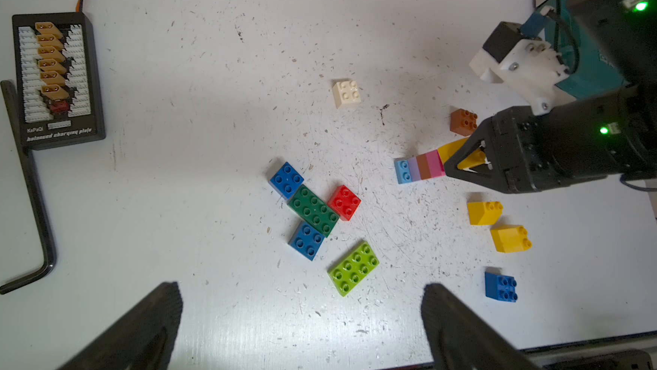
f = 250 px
Would moving the gripper leftward in the image take it from the hex key at (31, 277) toward the red square at (344, 202)?
no
Scanning the image from left to right, is the dark green long brick at (308, 206) passed before the hex key at (31, 277)?
no
Reading the image line by line, starting at the top like a page of text, which of the red square at (344, 202) or the hex key at (31, 277) comes earlier?
the red square
